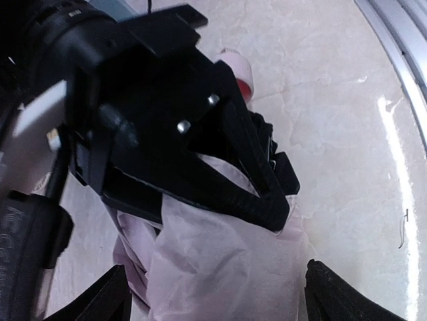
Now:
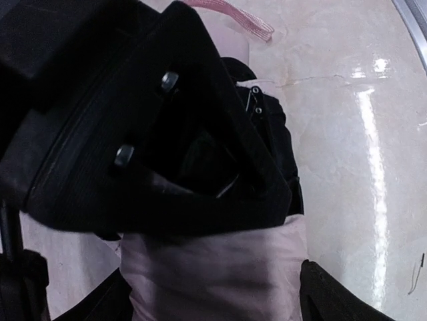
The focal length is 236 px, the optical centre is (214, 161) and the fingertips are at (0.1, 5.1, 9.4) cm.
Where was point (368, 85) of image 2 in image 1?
[345, 82]
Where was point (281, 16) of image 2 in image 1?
[280, 43]
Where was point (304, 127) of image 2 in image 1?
[296, 117]
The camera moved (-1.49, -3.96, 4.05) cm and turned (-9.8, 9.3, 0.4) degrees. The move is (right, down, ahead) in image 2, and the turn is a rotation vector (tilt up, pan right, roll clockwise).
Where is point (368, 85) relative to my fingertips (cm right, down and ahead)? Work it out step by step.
Match in image 1: (345, 82)
Lens distortion: too large to triangulate
Depth ≈ 10.4 cm
Right of the camera ≈ 8.3 cm
Down from the camera ≈ -4.0 cm
From the fingertips = (right, down, depth) - fingertips = (8.3, -4.0, 10.4) - (0.1, 5.1, 9.4) = (8.2, -9.1, 1.0) cm
Between the fingers? no
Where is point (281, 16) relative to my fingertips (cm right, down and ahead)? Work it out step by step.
Match in image 1: (280, 43)
Lens distortion: large, but it mostly cancels out here
With the camera's turn undone = (280, 43) rotated by (9.8, -9.3, -0.4) degrees = (244, -8)
Parallax in x = 244 - 281 = -37 px
Pixels from centre = 244 - 214 = 30 px
Depth = (focal length × move right - pixels from centre × move ahead) / parallax = (236 × (-1.49) - 30 × 4.05) / (-37) = (-351.64 - 121.5) / (-37) = -473.14 / (-37) = 12.8 cm
Right of the camera ≈ 4.4 cm
Down from the camera ≈ -9.3 cm
From the fingertips = (right, down, depth) - fingertips = (4.4, -9.3, 12.8) - (0.1, 5.1, 9.4) = (4.3, -14.4, 3.4) cm
Between the fingers? no
